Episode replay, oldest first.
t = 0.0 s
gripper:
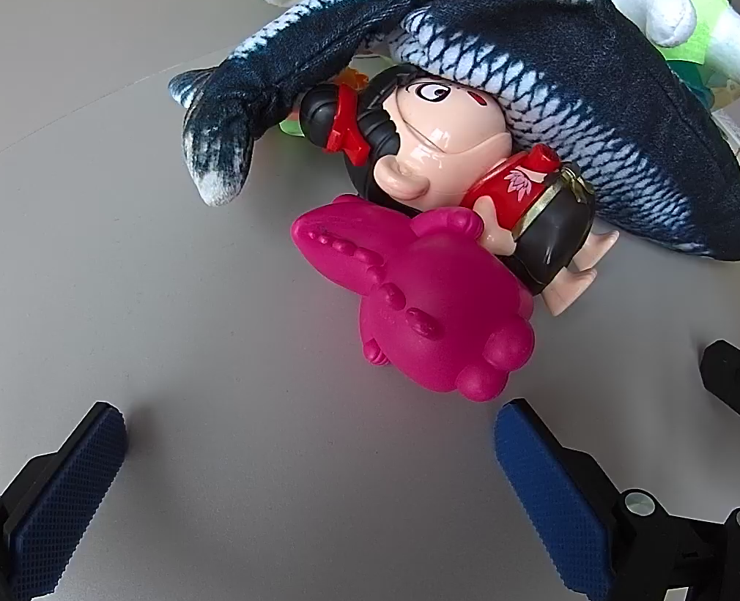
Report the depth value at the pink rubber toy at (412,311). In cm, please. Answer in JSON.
{"value_cm": 9.5}
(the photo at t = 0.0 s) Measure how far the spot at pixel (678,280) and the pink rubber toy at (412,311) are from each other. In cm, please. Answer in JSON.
{"value_cm": 13.8}
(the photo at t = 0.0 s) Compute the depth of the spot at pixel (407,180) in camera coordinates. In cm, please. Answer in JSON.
{"value_cm": 11.3}
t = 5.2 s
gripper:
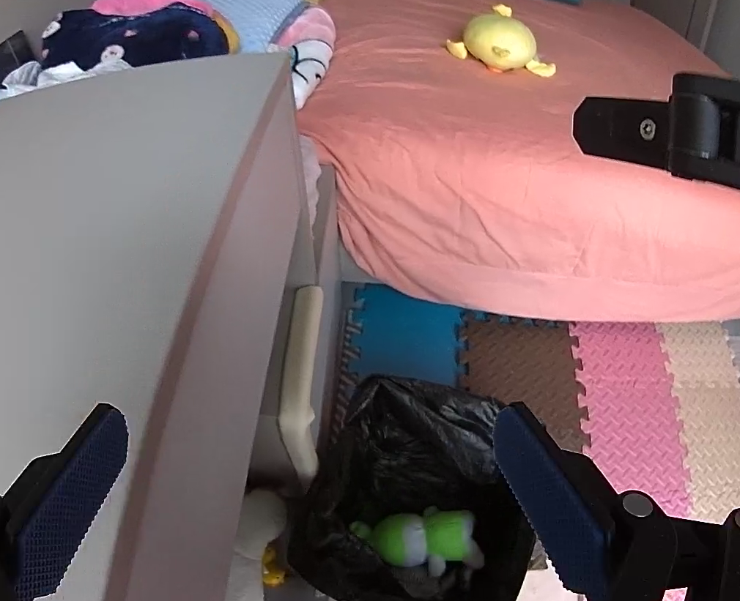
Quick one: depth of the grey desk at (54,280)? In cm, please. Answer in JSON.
{"value_cm": 18.9}
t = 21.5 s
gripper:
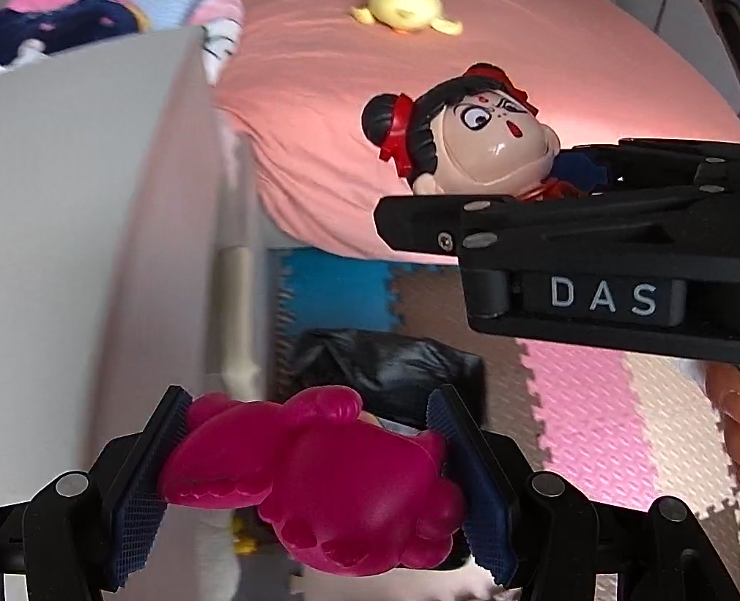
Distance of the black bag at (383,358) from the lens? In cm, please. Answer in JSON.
{"value_cm": 75.6}
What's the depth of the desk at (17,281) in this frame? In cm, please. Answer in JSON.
{"value_cm": 17.0}
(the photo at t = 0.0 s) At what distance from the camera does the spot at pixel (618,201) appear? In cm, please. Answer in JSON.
{"value_cm": 13.8}
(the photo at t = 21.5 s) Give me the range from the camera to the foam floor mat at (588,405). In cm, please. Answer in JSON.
{"value_cm": 94.3}
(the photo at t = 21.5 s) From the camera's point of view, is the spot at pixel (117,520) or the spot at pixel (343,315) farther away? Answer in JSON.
{"value": "spot at pixel (343,315)"}
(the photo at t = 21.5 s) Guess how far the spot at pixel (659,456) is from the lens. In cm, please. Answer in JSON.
{"value_cm": 86.8}
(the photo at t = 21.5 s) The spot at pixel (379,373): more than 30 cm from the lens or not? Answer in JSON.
{"value": true}
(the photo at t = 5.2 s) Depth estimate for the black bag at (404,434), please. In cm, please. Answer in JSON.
{"value_cm": 77.2}
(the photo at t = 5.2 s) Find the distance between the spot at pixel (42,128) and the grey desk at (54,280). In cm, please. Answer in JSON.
{"value_cm": 21.0}
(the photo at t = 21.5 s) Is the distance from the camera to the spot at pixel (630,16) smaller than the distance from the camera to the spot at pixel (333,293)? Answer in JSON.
{"value": false}
